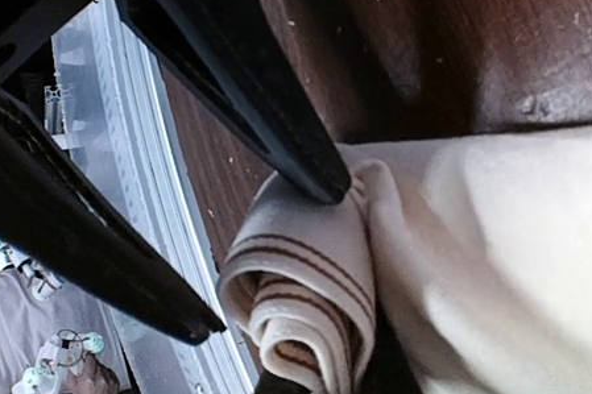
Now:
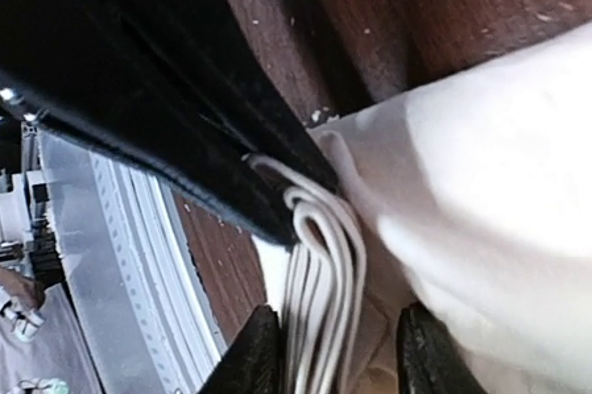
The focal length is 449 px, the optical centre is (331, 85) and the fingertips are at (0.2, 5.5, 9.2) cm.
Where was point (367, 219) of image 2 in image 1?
[410, 282]
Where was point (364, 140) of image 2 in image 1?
[419, 182]
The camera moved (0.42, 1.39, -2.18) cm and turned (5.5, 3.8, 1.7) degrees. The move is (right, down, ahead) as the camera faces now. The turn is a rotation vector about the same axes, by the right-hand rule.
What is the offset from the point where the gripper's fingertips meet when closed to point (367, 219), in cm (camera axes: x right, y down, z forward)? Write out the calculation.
In image 1: (410, 282)
Lens distortion: too large to triangulate
Depth by eye ≈ 9.6 cm
Right of the camera = (x - centre x) × depth / focal length = (367 - 331) × 9.6 / 449 = 0.8 cm
Down from the camera = (y - centre y) × depth / focal length = (219 - 85) × 9.6 / 449 = 2.9 cm
Offset = (right, down, depth) - fingertips = (0.8, 2.9, 9.6) - (0.2, 5.5, 9.2) = (0.6, -2.6, 0.4) cm
Between the fingers? no
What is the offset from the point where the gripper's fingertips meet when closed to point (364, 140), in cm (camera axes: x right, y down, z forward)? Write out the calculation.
In image 1: (419, 182)
Lens distortion: small
Corrected for the turn = (419, 182) rotated by (-5.5, -3.8, -1.7) degrees = (394, 225)
Shift in y = 225 - 140 = 85 px
Pixels from centre = 225 - 85 = 140 px
Depth = (focal length × move down - pixels from centre × move ahead) / shift = (449 × 1.39 - 140 × (-2.18)) / 85 = (624.11 - (-305.2)) / 85 = 929.31 / 85 = 10.9 cm
Right of the camera = (x - centre x) × depth / focal length = (364 - 331) × 10.9 / 449 = 0.8 cm
Down from the camera = (y - centre y) × depth / focal length = (140 - 85) × 10.9 / 449 = 1.3 cm
Offset = (right, down, depth) - fingertips = (0.8, 1.3, 10.9) - (0.2, 5.5, 9.2) = (0.6, -4.2, 1.7) cm
Between the fingers? no
